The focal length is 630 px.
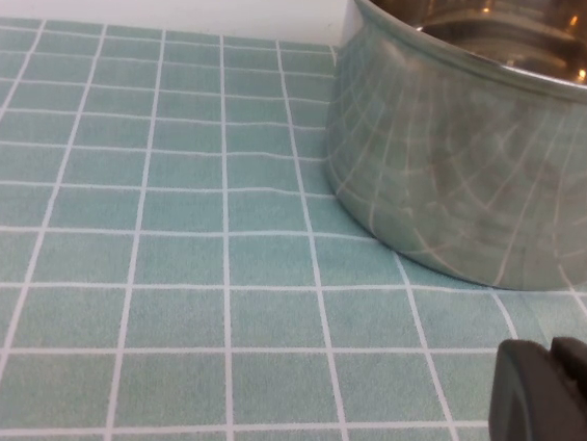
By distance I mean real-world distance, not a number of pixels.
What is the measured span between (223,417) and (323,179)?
194 millimetres

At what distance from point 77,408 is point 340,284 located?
0.148 metres

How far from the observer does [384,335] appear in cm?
32.2

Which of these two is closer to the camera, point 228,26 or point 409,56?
point 409,56

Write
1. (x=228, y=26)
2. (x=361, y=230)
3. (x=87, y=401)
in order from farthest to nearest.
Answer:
(x=228, y=26) → (x=361, y=230) → (x=87, y=401)

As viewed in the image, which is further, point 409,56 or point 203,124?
point 203,124

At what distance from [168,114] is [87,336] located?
0.211m

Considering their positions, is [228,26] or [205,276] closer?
[205,276]

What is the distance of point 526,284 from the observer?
35.3 centimetres

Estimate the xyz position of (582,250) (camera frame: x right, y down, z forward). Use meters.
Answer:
(0.155, 0.016, 0.339)

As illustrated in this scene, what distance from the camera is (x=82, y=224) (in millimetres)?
362

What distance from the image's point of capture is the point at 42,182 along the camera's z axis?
15.22 inches

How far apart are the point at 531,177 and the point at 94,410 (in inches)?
8.93

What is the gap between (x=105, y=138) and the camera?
1.415 ft

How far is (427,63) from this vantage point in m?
0.292

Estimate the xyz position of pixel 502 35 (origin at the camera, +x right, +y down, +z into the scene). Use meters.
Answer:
(0.157, -0.139, 0.475)

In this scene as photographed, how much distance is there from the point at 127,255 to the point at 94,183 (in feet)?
0.232

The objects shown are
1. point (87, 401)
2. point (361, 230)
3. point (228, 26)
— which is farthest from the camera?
point (228, 26)

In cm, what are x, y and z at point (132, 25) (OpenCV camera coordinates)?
(-14.7, -17.8, 58.1)

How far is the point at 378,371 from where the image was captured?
0.304 meters

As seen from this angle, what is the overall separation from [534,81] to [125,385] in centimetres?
22.2

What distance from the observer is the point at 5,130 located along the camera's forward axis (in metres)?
0.426

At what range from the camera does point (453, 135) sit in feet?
0.999
